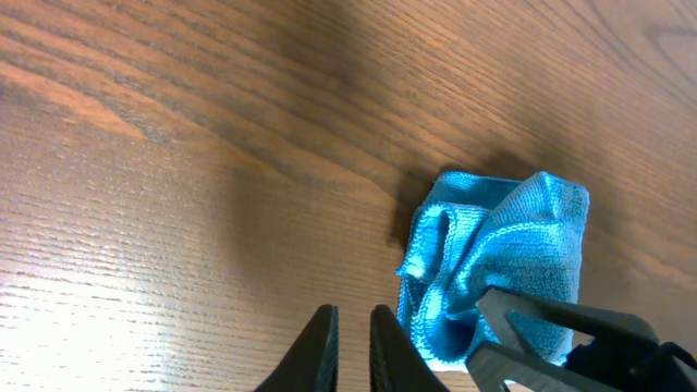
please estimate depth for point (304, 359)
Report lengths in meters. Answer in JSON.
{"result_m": 0.064}
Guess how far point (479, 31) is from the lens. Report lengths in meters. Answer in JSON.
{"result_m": 0.265}
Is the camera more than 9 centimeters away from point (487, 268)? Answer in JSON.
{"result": true}
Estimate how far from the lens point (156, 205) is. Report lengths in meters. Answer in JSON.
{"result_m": 0.177}
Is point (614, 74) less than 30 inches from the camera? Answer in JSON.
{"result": true}
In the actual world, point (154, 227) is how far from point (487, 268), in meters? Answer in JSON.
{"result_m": 0.179}
